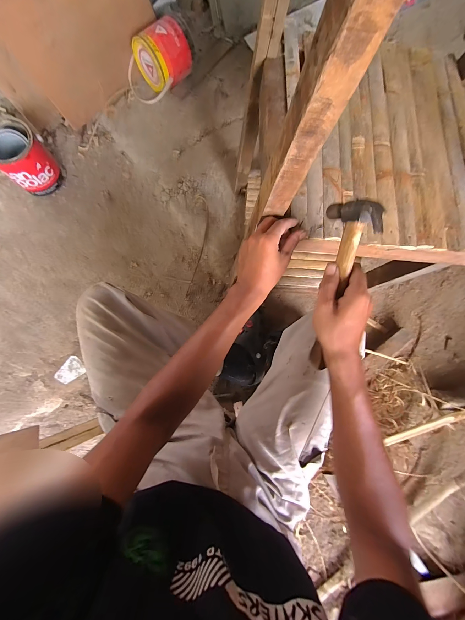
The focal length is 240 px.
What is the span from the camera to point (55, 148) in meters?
0.869

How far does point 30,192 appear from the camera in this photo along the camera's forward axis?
0.808 meters

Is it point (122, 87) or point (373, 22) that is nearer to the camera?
point (373, 22)

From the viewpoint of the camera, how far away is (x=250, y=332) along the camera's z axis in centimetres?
72.4

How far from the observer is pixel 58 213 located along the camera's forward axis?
845mm

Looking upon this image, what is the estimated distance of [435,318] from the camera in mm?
850

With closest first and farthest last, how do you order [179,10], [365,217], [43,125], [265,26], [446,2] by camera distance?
[365,217] → [265,26] → [43,125] → [179,10] → [446,2]

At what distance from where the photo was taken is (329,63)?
184 mm

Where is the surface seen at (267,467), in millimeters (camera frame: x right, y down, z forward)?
(63, 286, 442)

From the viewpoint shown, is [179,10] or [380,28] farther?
[179,10]

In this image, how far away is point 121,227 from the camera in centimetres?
84.5

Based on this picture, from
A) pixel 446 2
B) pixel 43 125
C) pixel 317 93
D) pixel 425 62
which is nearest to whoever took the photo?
pixel 317 93

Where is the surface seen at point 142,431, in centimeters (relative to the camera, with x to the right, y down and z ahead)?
(-11.2, 15.1, 30.1)

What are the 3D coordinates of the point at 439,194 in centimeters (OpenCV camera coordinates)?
(37.0, -20.7, 43.4)

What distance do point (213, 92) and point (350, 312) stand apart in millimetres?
1065

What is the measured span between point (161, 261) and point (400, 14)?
1.533 meters

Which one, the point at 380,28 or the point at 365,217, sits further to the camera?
the point at 365,217

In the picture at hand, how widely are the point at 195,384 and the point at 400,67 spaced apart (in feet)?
2.368

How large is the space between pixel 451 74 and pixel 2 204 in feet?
4.213

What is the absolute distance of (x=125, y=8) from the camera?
2.552 feet

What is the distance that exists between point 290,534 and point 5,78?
1.346 meters

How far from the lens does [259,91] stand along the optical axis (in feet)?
1.706

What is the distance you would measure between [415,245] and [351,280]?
0.631 ft
